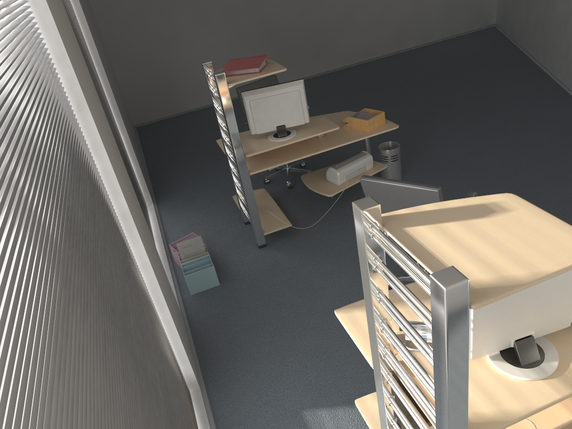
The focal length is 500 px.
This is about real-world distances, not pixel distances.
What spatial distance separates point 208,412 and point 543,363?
192 cm

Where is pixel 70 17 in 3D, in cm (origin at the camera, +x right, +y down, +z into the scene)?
(-162, -148, 372)

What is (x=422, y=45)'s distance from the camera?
9.13m

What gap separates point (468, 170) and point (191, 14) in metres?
4.99

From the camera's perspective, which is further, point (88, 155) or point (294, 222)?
point (294, 222)

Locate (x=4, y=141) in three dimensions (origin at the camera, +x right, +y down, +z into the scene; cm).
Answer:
(-58, -15, 102)

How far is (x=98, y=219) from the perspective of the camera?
1.82 metres

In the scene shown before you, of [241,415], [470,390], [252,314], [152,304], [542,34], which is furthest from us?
[542,34]

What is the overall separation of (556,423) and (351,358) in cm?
149

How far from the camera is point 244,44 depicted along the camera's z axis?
8.08 m

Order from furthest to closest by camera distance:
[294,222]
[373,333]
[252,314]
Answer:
[294,222] > [252,314] > [373,333]

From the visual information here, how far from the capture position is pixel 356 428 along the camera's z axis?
8.93 ft

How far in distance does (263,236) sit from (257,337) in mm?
1111

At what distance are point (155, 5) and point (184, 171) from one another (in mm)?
2957

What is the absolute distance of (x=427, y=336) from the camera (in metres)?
1.89

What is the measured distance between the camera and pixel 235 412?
2.95 m

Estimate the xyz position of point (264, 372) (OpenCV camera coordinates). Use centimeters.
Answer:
(-14, 101, 317)

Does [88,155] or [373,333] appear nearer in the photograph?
[373,333]

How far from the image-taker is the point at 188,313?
382 centimetres

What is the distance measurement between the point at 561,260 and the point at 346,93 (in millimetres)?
6520

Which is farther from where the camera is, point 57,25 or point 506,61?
point 506,61

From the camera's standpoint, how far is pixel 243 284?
3996mm

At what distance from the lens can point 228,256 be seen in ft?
14.4
